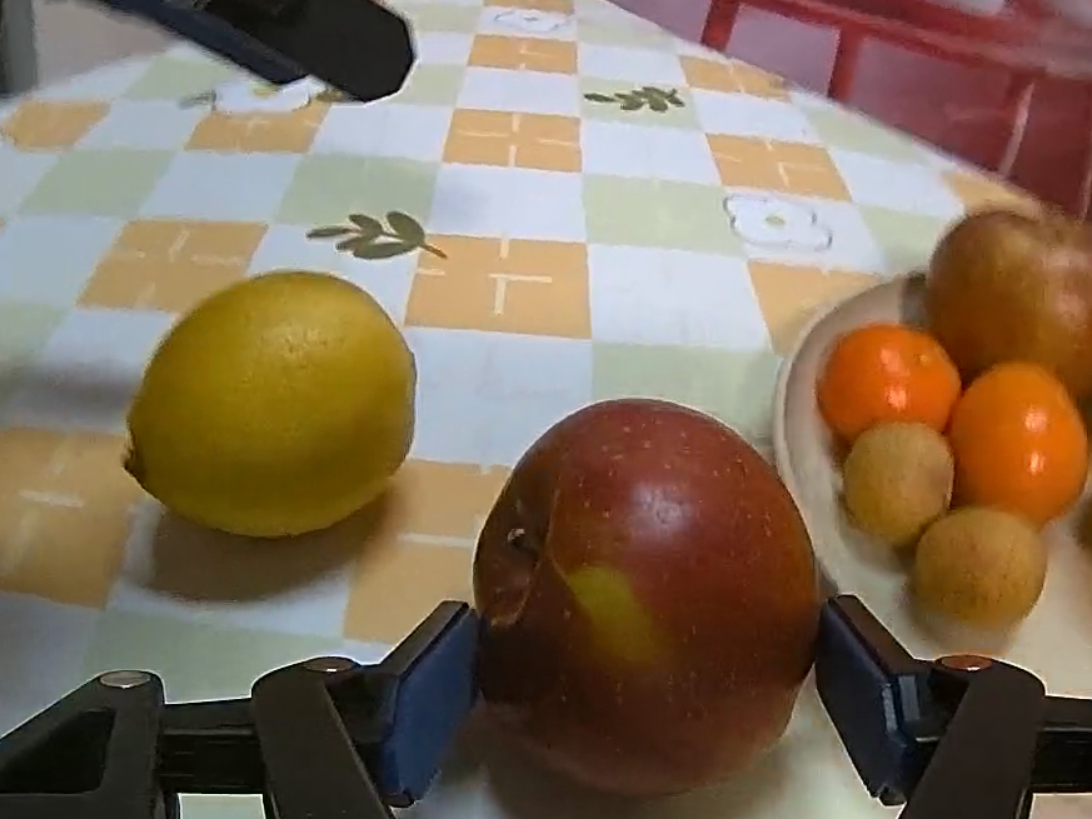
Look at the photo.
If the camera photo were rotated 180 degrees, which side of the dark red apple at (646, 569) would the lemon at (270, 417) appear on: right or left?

right

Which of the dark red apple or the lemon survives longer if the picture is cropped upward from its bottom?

the lemon

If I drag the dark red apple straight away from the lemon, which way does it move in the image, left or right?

right

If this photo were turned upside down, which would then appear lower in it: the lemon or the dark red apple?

the lemon

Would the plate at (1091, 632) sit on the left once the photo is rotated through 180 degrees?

yes

